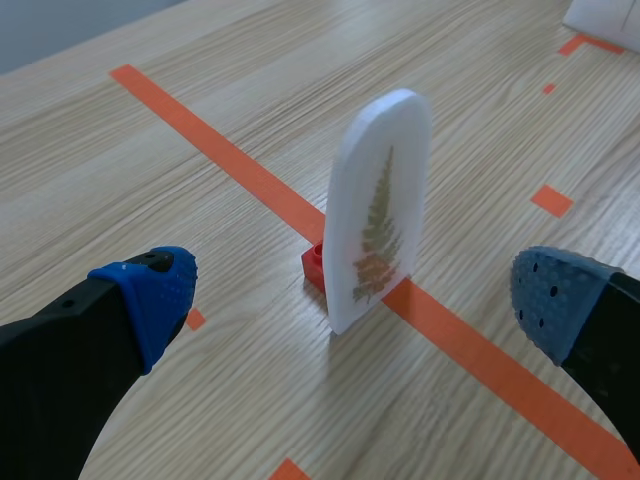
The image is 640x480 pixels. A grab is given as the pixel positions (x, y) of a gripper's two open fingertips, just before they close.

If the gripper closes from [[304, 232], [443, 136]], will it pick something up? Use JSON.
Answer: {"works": true}

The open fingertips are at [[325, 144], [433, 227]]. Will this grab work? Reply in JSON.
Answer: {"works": true}

